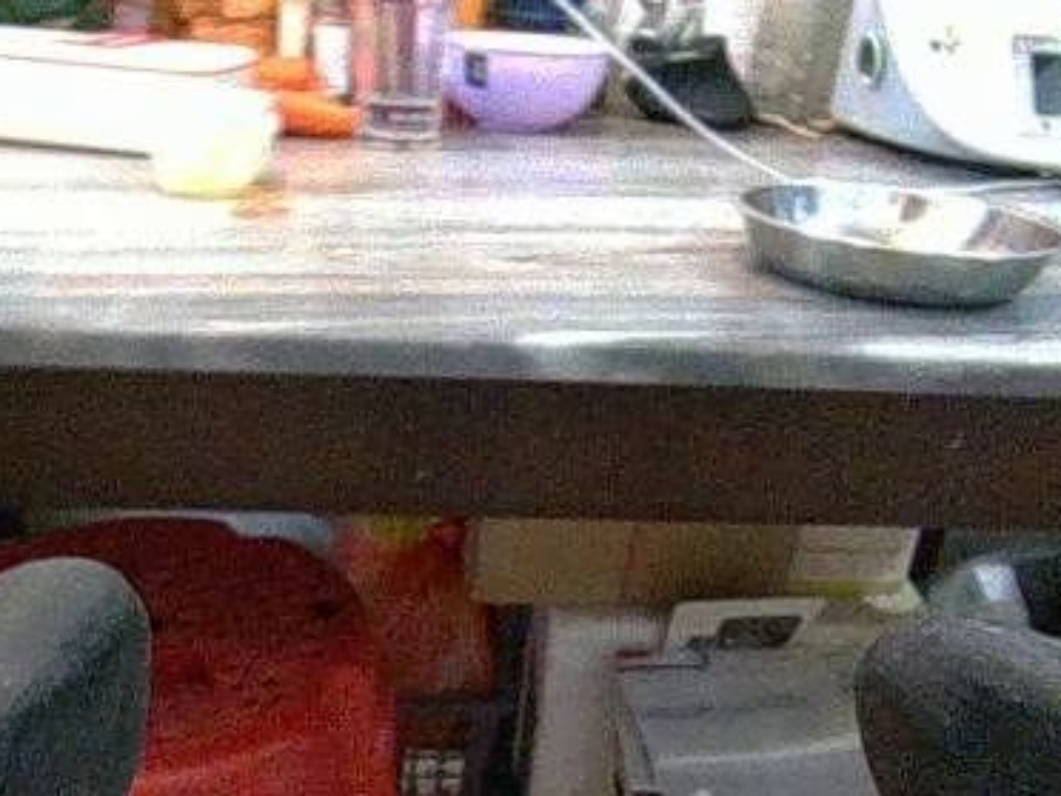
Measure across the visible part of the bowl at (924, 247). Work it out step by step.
Real size ≈ 13.1 cm
Opposite edges: (748, 228), (1048, 261)
Size in pixels = √((1048 - 748)² + (261 - 228)²) = 302 px
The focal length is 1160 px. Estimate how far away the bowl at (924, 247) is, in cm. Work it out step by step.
Distance from the camera = focal length · real size / size in pixels = 1160 · 13.1 / 302 = 50.3 cm
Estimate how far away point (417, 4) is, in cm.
74.2
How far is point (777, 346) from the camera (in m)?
0.464
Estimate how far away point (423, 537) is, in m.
1.088
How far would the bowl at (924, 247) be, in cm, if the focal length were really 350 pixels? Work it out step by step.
Distance from the camera = focal length · real size / size in pixels = 350 · 13.1 / 302 = 15.2 cm
